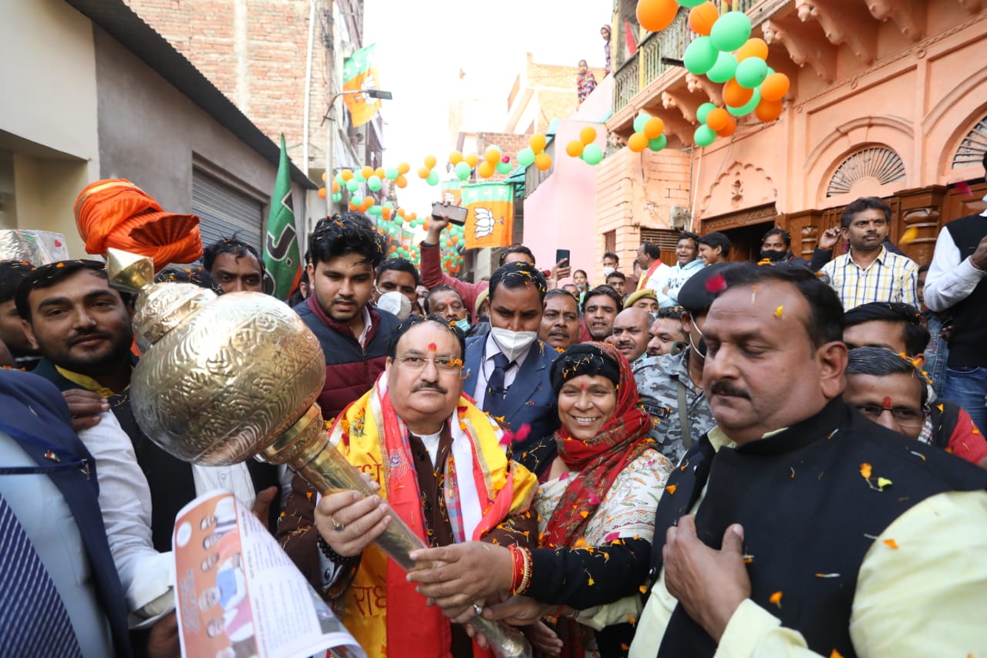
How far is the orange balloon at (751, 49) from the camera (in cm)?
610.2
